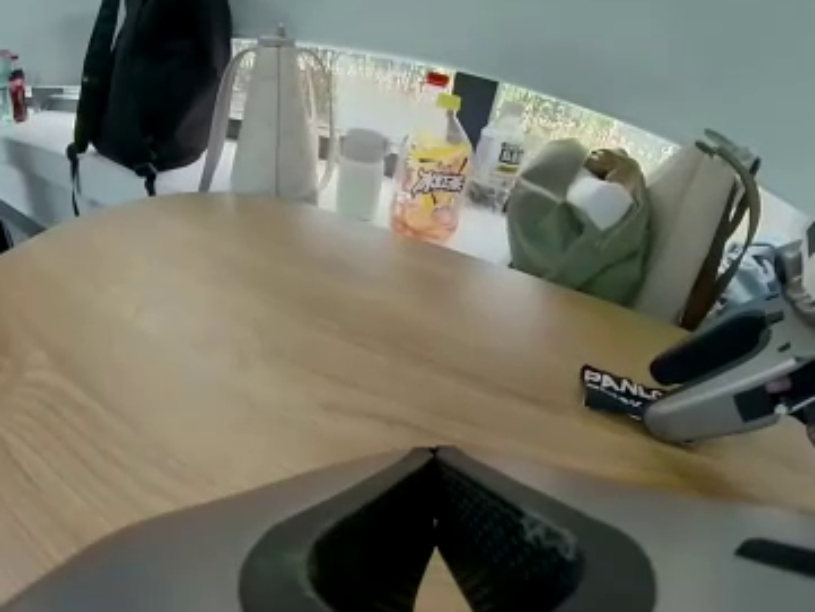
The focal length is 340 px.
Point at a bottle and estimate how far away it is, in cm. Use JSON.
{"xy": [430, 177], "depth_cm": 42.0}
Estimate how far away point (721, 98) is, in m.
0.393
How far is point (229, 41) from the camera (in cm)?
50.6
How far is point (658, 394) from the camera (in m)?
0.220
